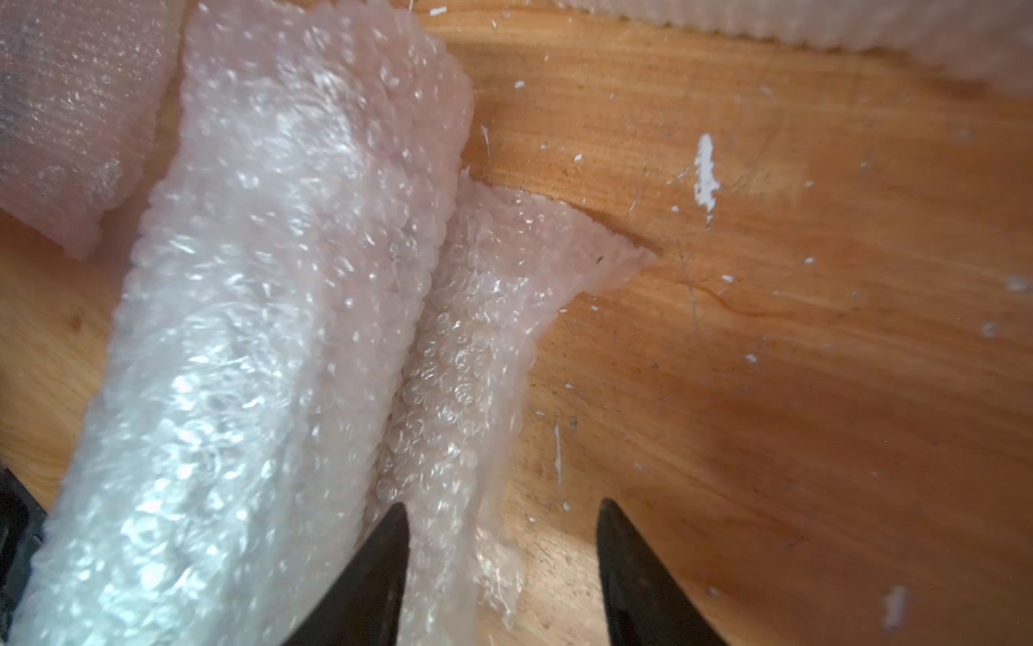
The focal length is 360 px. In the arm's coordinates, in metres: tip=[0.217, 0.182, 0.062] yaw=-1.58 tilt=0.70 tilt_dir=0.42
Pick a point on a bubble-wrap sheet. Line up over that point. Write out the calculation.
Bubble-wrap sheet: at (206, 519)
Going straight down, the gripper lands at: (550, 476)
Offset right in the image ≈ -0.079 m
Offset up in the image ≈ -0.002 m
Image right, in the arm's axes = (cos(yaw), sin(yaw)) = (cos(-1.58), sin(-1.58)) = (-0.009, -1.000)
Image up, in the arm's axes = (-sin(yaw), cos(yaw)) = (1.000, -0.009)
Move = offset right × image right + offset up × image up = -0.079 × (-0.009, -1.000) + (-0.002) × (1.000, -0.009) = (-0.001, 0.079) m
New position = tip + move = (0.217, 0.182) + (-0.001, 0.079) = (0.216, 0.261) m
Distance to move = √((-0.001)² + 0.079²) = 0.079 m
Already lined up (within 0.02 m)? 0.079 ≥ 0.02, so no
